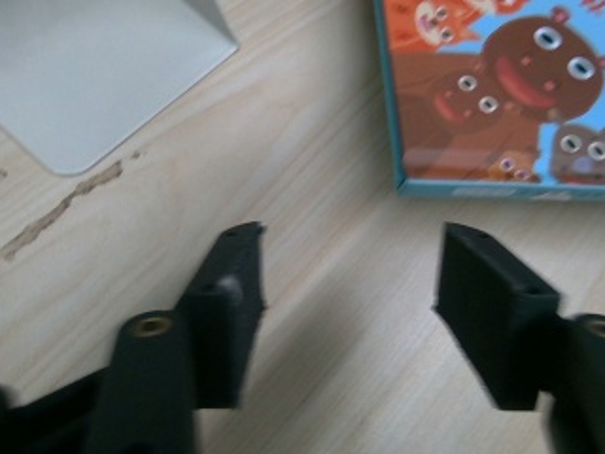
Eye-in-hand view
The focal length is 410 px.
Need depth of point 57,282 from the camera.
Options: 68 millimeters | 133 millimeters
133 millimeters
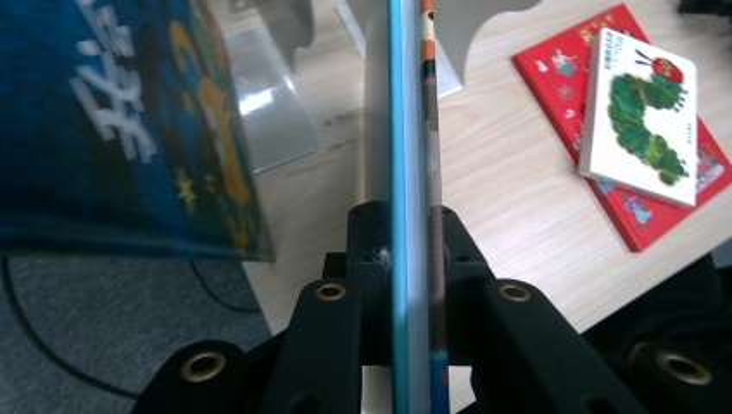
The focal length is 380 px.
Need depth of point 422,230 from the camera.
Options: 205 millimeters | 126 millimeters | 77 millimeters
77 millimeters
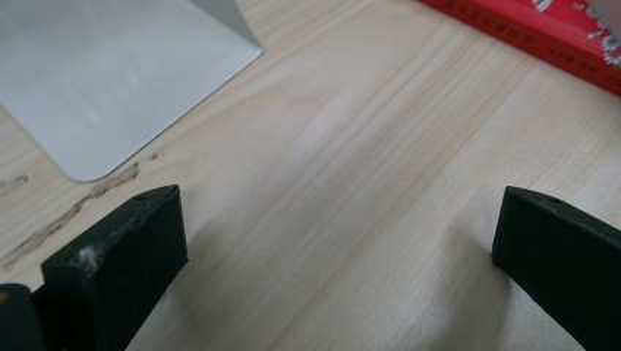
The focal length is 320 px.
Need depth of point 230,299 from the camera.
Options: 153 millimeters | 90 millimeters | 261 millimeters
90 millimeters
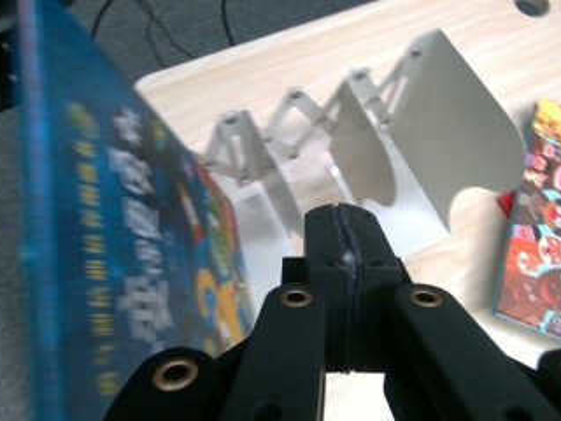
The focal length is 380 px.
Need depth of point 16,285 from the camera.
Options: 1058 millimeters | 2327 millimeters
1058 millimeters
